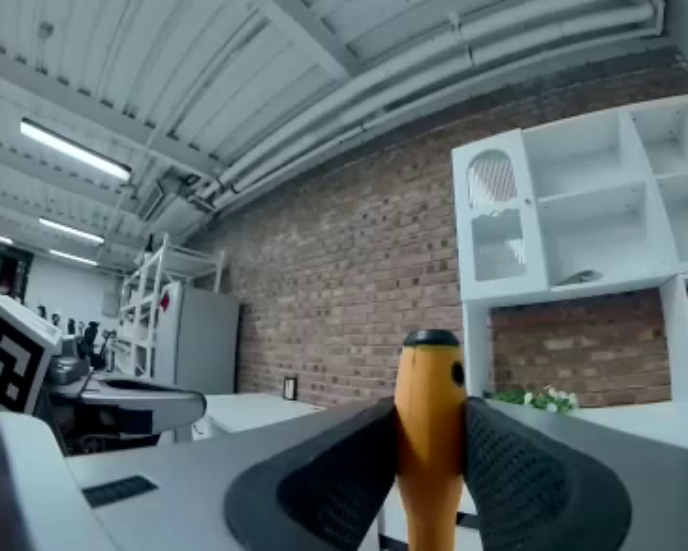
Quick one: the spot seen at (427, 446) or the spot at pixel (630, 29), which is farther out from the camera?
the spot at pixel (630, 29)
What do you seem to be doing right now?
Holding up an orange-handled object
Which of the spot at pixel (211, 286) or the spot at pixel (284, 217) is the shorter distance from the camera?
the spot at pixel (284, 217)
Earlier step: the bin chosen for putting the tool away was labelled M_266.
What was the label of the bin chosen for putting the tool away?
The chosen bin was labelled M_266.
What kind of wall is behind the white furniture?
A brick wall
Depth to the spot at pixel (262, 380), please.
approx. 2.21 m
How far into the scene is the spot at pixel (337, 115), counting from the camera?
approx. 1.85 m
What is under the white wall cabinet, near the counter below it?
A plant with white flowers
